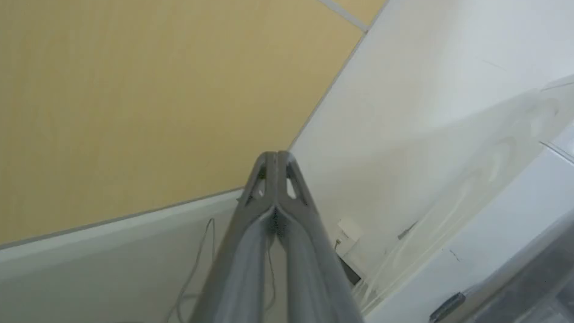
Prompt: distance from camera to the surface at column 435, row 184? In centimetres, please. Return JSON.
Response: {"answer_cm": 95.1}

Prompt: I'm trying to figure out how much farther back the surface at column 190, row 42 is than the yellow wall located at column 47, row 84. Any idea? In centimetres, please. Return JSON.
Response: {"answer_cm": 11.2}

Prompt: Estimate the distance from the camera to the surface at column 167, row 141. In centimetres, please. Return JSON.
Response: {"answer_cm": 69.1}

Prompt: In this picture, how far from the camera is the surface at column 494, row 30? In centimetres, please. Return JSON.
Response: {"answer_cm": 79.6}

